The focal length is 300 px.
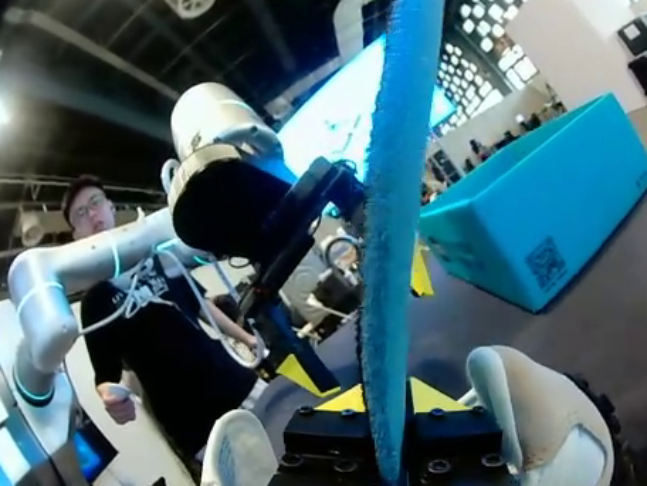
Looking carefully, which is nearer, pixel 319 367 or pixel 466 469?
pixel 466 469

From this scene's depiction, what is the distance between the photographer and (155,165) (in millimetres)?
5786

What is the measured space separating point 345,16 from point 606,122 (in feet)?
21.210

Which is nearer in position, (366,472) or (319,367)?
(366,472)

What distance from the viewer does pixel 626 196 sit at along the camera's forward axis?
8.69 inches

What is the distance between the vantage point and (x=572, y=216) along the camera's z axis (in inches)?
9.19

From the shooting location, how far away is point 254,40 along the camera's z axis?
478.6 centimetres

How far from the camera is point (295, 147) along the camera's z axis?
187.1cm

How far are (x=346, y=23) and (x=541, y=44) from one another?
3926 millimetres

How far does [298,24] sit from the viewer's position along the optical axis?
15.699ft

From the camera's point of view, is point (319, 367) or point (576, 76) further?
point (576, 76)

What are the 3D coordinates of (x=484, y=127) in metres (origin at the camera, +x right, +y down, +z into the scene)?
(3.588, -2.832, 5.901)

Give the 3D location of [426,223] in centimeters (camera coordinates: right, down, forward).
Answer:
(16.4, -3.2, 46.1)

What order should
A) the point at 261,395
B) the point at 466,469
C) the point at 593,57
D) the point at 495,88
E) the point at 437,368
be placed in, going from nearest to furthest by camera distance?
the point at 466,469 → the point at 437,368 → the point at 261,395 → the point at 593,57 → the point at 495,88

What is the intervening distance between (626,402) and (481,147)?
7.252m

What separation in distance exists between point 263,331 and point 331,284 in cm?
259.9

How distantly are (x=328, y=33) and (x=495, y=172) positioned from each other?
6288mm

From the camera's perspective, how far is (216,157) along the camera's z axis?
0.169 meters

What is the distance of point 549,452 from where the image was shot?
53 millimetres

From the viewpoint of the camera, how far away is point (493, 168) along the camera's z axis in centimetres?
57.5

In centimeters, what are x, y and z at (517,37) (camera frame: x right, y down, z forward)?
(357.6, -445.0, 413.1)

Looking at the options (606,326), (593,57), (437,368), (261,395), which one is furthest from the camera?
(593,57)

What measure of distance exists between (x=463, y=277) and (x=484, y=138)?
22.822 ft
